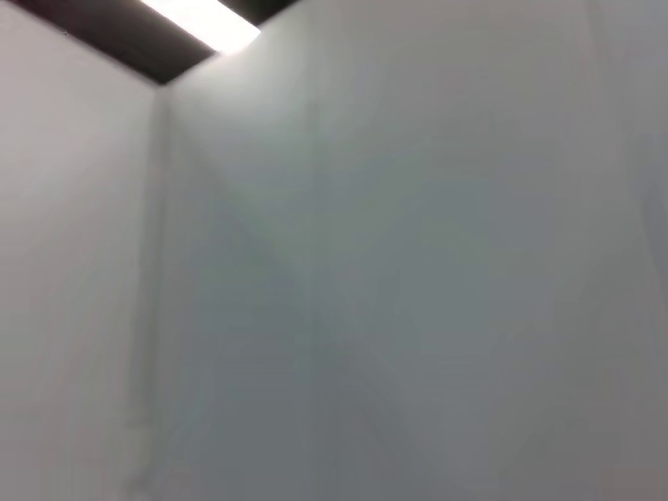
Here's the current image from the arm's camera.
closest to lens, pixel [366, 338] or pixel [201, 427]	pixel [366, 338]
